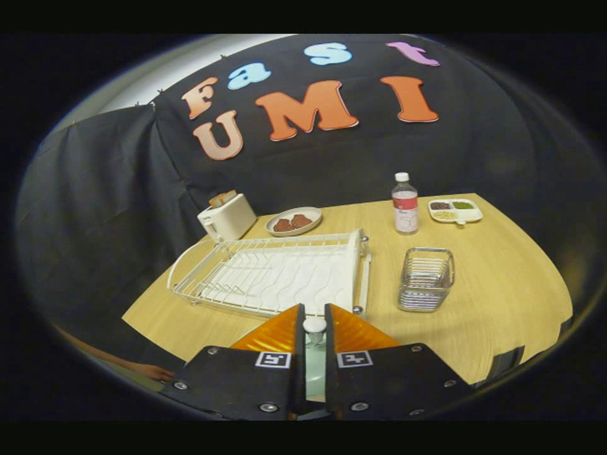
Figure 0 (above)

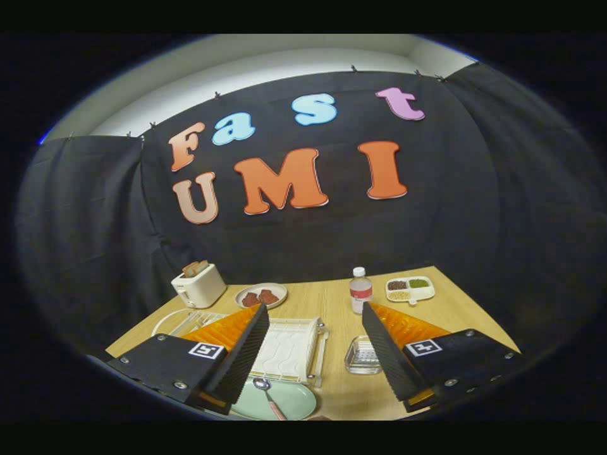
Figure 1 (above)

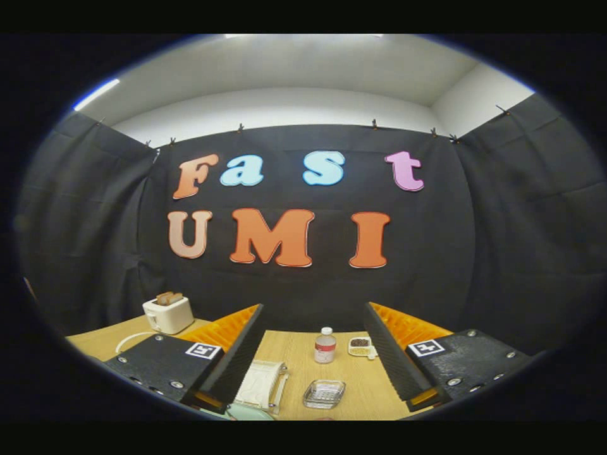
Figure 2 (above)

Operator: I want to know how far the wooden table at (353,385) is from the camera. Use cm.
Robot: 40.0
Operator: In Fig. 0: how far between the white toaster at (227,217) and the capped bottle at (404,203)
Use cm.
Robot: 54.6
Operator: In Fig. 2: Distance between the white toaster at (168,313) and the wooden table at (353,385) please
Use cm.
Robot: 65.7
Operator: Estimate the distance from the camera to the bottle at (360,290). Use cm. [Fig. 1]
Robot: 48.5
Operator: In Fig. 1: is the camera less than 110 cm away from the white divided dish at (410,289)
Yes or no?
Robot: Yes
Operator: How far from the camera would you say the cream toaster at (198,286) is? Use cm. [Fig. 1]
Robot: 64.3
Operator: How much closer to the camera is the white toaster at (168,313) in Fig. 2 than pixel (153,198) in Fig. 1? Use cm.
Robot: 39.6
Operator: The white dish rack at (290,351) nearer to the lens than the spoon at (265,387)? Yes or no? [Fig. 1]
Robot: No
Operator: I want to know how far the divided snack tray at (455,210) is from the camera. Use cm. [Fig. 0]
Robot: 47.4
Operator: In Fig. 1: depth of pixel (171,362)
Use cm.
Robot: 5.5
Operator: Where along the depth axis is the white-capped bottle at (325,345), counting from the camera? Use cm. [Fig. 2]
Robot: 48.7
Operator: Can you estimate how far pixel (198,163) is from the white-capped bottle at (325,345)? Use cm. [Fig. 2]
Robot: 112.1
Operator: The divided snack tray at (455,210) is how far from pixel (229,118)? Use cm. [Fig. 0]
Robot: 96.6
